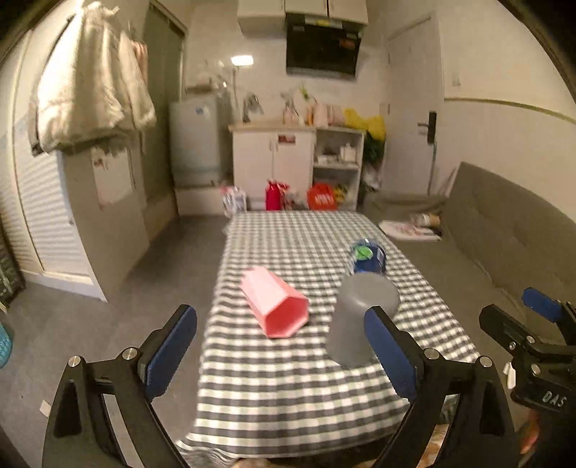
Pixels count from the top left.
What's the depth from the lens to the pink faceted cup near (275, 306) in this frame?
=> about 0.247 meters
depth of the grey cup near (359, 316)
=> about 0.196 meters
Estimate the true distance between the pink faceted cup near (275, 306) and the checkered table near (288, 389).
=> about 0.099 meters
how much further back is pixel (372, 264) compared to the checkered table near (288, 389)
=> about 0.106 meters
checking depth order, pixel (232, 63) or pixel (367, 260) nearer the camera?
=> pixel (367, 260)
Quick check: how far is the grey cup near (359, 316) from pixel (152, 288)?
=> about 1.179 meters
